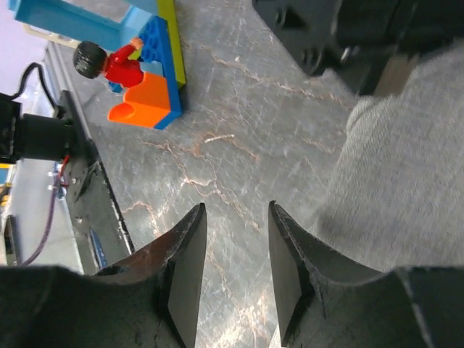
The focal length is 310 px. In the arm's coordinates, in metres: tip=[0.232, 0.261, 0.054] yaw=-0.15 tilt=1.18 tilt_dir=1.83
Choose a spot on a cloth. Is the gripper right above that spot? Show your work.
Cloth: at (437, 199)
Spot straight below the gripper: (294, 211)
Error right in the picture ≈ 0.074 m
Error up in the picture ≈ 0.005 m
Picture right, in the arm's axes = (cos(yaw), sin(yaw)) = (cos(-0.15), sin(-0.15)) = (0.989, -0.149)
Picture up, in the arm's axes = (-sin(yaw), cos(yaw)) = (0.149, 0.989)
Move = error right × picture right + error up × picture up = 0.074 × (0.989, -0.149) + 0.005 × (0.149, 0.989) = (0.074, -0.006) m
Goal = tip + move = (0.232, 0.261) + (0.074, -0.006) = (0.306, 0.255) m
Distance to move = √(0.074² + (-0.006)²) = 0.074 m
Lined up (within 0.02 m)? 0.074 ≥ 0.02, so no
